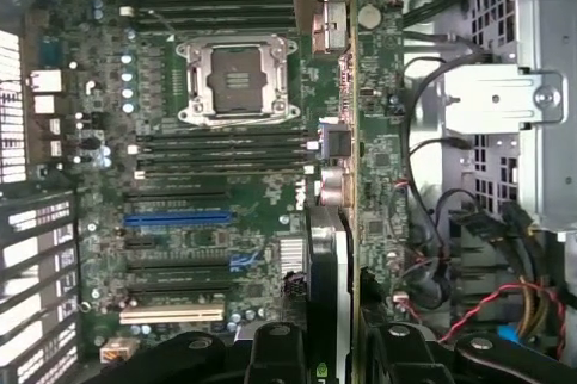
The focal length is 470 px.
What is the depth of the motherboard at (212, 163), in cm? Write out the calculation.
Actual span ≈ 29.1 cm
Edge pixels: (61, 171), (400, 154)
Apparent span = √((400 - 61)² + (171 - 154)²) = 339 px
Distance from the camera = focal length × actual span / apparent span = 470 × 29.1 / 339 = 40.3 cm
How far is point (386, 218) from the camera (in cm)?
41.0
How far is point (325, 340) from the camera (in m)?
0.13
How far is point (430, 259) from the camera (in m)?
0.39
